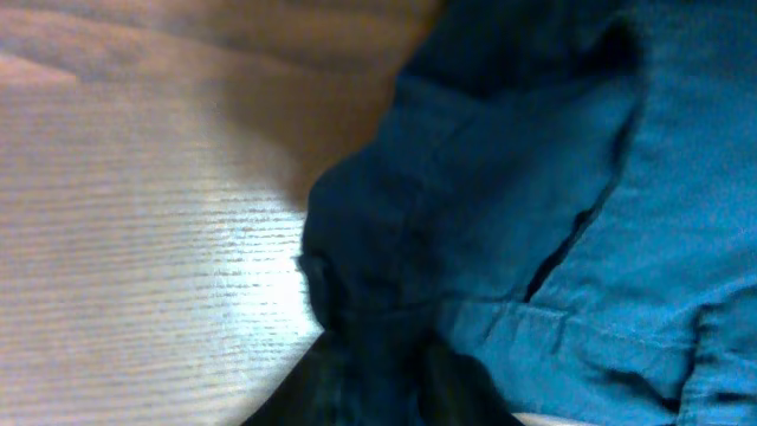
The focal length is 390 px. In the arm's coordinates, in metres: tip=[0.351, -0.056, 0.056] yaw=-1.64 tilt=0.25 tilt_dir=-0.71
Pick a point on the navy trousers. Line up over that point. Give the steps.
Navy trousers: at (556, 237)
Going straight down, the gripper lands at: (362, 279)
Offset right in the picture ≈ 0.082 m
Offset up in the picture ≈ 0.008 m
Picture right, in the arm's axes = (cos(yaw), sin(yaw)) = (cos(-1.64), sin(-1.64)) = (-0.069, -0.998)
Picture up, in the arm's axes = (-sin(yaw), cos(yaw)) = (0.998, -0.069)
Move = offset right × picture right + offset up × picture up = 0.082 × (-0.069, -0.998) + 0.008 × (0.998, -0.069) = (0.002, -0.082) m
Goal = tip + move = (0.351, -0.056) + (0.002, -0.082) = (0.353, -0.138) m
Distance to move = √(0.002² + (-0.082)²) = 0.082 m
Lined up already (within 0.02 m)? 0.082 ≥ 0.02, so no
